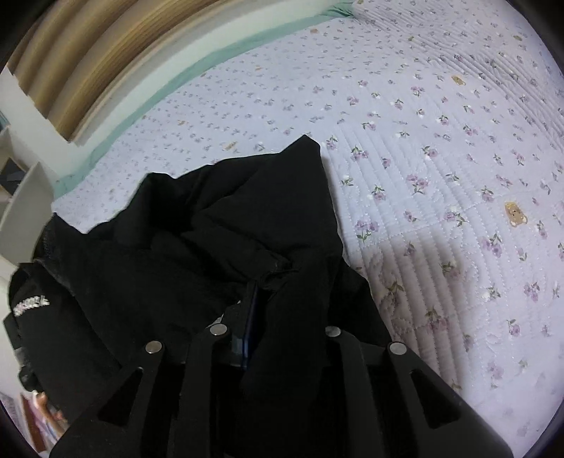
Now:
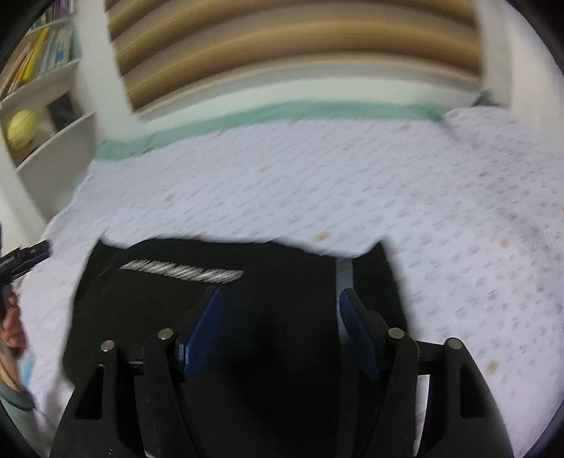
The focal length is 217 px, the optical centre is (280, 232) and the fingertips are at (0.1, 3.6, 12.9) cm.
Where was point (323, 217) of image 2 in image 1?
[235, 129]
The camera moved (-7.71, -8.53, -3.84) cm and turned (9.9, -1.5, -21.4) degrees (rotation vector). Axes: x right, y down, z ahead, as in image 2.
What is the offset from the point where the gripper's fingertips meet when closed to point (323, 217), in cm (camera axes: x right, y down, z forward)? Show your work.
In image 1: (235, 129)
Lens distortion: too large to triangulate
Estimated depth ≈ 34.5 cm
Right of the camera = (x − centre x) × depth ÷ focal length = (323 − 280) × 34.5 ÷ 217 = 6.8 cm
Down from the camera = (y − centre y) × depth ÷ focal length = (217 − 232) × 34.5 ÷ 217 = -2.4 cm
Offset = (right, down, depth) − fingertips = (6.8, -2.4, 34.5) − (0.1, 3.6, 12.9) = (6.7, -6.0, 21.6) cm
If I closed now, would that point be between the fingertips? no
